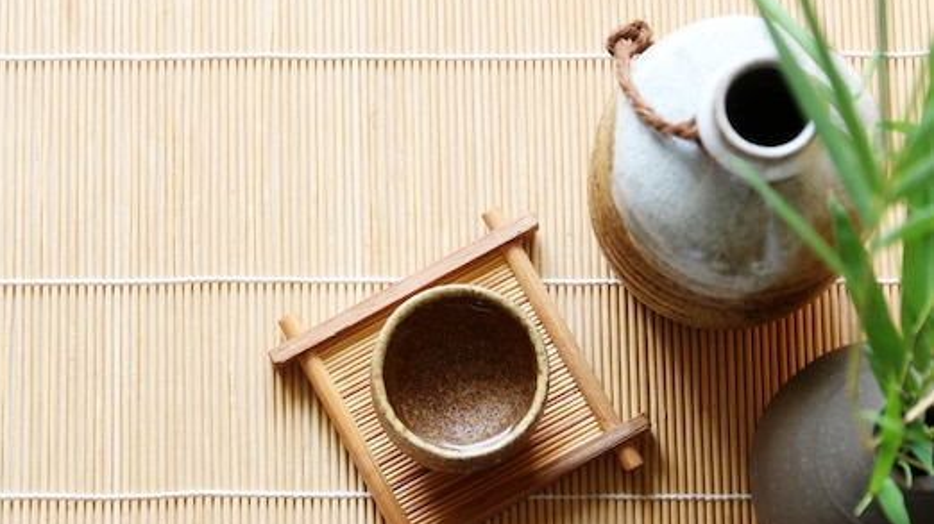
Query: Quick one: depth of the ceramic sake cup?
Result: approx. 60.8 centimetres
Query: Please tell me the depth of the surface at column 290, row 233 as seen from the camera.
Result: approx. 63.2 centimetres
Query: How far into the scene is the sake bottle opening, counting from the camera?
Result: approx. 52.7 centimetres
